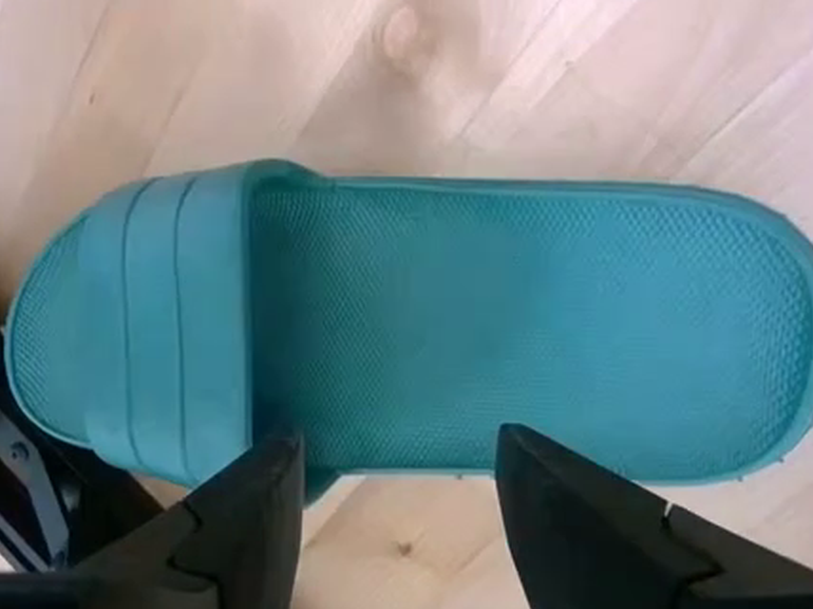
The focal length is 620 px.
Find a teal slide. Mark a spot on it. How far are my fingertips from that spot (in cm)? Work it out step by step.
Where the fingertips would meet: at (385, 449), depth ≈ 11.0 cm
Teal slide: at (380, 315), depth ≈ 18.5 cm
Forward = object depth - fingertip depth = 18.5 - 11.0 = 7.5 cm
Right of the fingertips ≈ 0.6 cm
Down from the fingertips ≈ -2.7 cm
Straight-line distance = sqrt(forward^2 + right^2 + down^2) = sqrt(7.5^2 + 0.6^2 + (-2.7)^2) = 8.0 cm
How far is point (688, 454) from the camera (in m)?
0.160
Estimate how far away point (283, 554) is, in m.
0.093
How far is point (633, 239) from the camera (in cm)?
15.8
